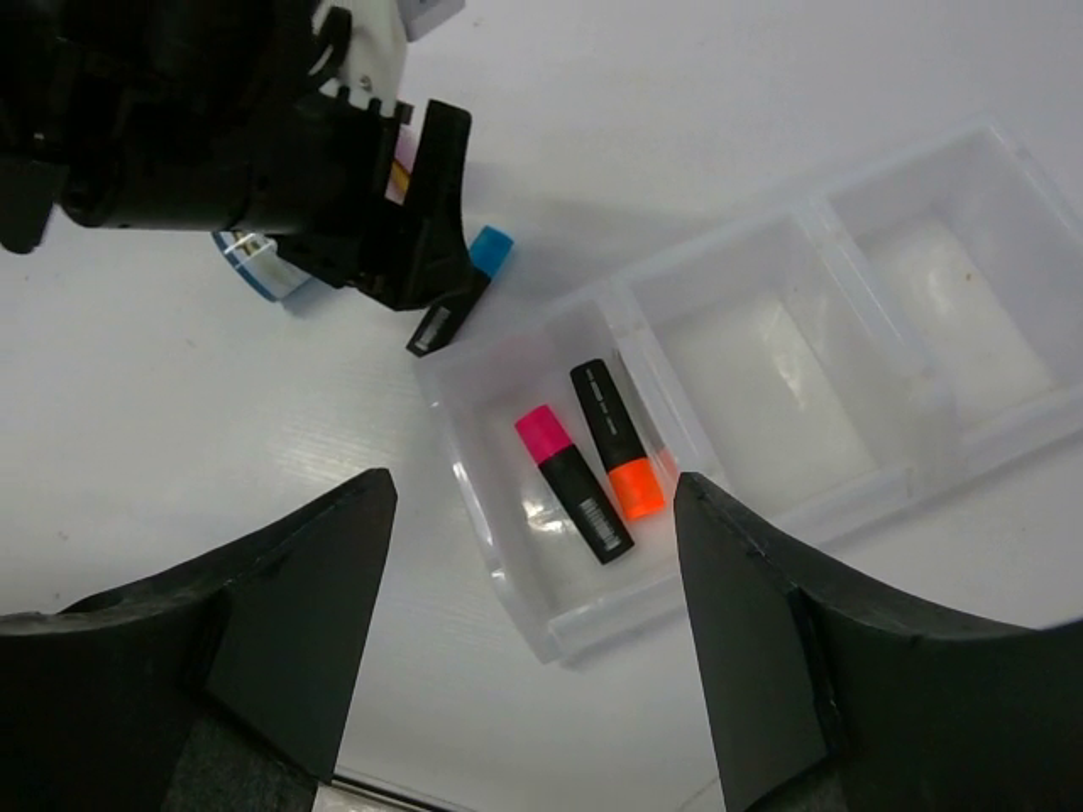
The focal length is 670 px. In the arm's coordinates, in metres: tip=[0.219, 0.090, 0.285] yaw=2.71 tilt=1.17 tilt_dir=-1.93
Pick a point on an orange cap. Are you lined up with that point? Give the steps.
Orange cap: pixel (637, 489)
Going straight down, the gripper lands at: (616, 560)
Gap right in the image: about 0.013 m
Gap up in the image: about 0.041 m
Image right, in the arm's axes = (cos(yaw), sin(yaw)) = (cos(2.71), sin(2.71)) = (-0.908, 0.418)
Image up, in the arm's axes = (-sin(yaw), cos(yaw)) = (-0.418, -0.908)
Move = gap right * image right + gap up * image up = 0.013 * (-0.908, 0.418) + 0.041 * (-0.418, -0.908) = (-0.029, -0.032) m
Goal = tip + move = (0.219, 0.090) + (-0.029, -0.032) = (0.190, 0.058) m
Distance to move = sqrt((-0.029)^2 + (-0.032)^2) = 0.043 m
Lined up (within 0.02 m)? 0.043 >= 0.02, so no
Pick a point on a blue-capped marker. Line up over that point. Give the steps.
Blue-capped marker: pixel (491, 249)
Going straight down, the gripper lands at: (616, 560)
Gap right in the image: about -0.083 m
Gap up in the image: about 0.209 m
Image right, in the arm's axes = (cos(yaw), sin(yaw)) = (cos(2.71), sin(2.71)) = (-0.908, 0.418)
Image up, in the arm's axes = (-sin(yaw), cos(yaw)) = (-0.418, -0.908)
Move = gap right * image right + gap up * image up = -0.083 * (-0.908, 0.418) + 0.209 * (-0.418, -0.908) = (-0.012, -0.224) m
Goal = tip + move = (0.219, 0.090) + (-0.012, -0.224) = (0.207, -0.134) m
Distance to move = sqrt((-0.012)^2 + (-0.224)^2) = 0.224 m
Lined up already (within 0.02 m)? 0.224 >= 0.02, so no
